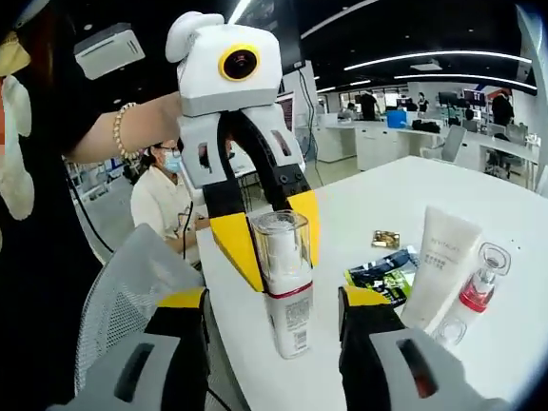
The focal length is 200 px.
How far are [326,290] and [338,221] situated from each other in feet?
0.789

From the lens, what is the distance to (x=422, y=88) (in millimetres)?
3572

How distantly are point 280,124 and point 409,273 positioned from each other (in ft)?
1.085

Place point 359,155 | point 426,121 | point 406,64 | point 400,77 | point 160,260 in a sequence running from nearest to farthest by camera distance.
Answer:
point 160,260
point 426,121
point 359,155
point 406,64
point 400,77

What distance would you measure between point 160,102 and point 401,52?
5566 millimetres

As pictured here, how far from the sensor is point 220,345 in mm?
253

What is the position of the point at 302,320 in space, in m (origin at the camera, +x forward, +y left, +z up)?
(0.117, -0.019, -0.076)

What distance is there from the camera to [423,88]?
354.3 centimetres

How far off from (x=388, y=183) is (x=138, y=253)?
2.608 ft

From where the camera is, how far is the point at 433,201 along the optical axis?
0.484 metres

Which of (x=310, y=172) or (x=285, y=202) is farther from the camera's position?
(x=310, y=172)

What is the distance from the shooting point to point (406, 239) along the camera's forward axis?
375 mm

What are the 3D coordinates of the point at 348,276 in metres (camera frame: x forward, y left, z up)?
(0.331, -0.135, -0.129)

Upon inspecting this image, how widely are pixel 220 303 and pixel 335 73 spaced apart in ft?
19.813

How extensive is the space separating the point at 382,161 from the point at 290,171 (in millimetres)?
2952

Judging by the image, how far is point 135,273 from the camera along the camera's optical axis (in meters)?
0.243

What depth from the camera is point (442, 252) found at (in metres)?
0.130

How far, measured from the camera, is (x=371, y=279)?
30.5cm

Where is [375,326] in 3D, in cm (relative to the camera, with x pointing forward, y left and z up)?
(6.3, -4.1, -5.0)

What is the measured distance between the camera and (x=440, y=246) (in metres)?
0.132

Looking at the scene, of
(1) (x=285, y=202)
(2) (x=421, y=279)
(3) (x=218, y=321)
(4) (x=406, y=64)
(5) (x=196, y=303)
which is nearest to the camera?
(5) (x=196, y=303)

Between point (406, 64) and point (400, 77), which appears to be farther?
point (400, 77)

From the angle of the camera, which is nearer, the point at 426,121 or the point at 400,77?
the point at 426,121
